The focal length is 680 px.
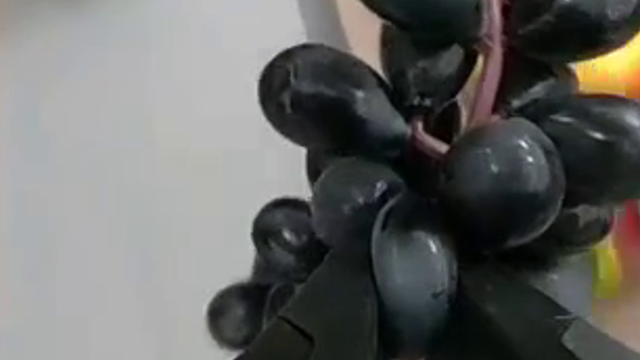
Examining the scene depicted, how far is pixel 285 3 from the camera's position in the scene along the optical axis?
18.83 inches

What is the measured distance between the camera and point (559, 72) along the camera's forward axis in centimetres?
12.2

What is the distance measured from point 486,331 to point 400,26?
0.057 m

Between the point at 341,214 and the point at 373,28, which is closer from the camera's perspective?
the point at 341,214

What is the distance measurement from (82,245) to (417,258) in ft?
1.236

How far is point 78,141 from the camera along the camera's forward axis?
46.7 cm

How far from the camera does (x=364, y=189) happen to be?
4.12 inches

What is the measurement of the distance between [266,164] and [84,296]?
0.133 meters

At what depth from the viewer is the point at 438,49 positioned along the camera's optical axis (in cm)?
11.4

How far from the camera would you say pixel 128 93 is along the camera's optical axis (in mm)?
476

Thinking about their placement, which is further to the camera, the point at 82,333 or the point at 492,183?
the point at 82,333

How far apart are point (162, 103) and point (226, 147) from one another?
0.207ft

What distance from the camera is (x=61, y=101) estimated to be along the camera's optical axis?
1.595 ft

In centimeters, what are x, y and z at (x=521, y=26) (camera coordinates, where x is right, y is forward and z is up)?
(3.6, 11.7, 2.7)

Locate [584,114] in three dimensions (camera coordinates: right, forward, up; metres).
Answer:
(0.043, 0.107, 0.011)

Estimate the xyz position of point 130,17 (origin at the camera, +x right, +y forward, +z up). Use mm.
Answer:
(-140, 507, 121)

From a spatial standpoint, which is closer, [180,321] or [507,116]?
[507,116]

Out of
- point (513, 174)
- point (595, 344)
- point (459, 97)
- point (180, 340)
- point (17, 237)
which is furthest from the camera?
point (17, 237)

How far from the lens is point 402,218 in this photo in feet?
0.316

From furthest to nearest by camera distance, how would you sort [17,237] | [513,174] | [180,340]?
[17,237], [180,340], [513,174]

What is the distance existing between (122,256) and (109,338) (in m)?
0.049

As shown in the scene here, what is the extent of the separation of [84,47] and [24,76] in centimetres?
4.9

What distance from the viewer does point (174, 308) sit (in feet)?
1.302
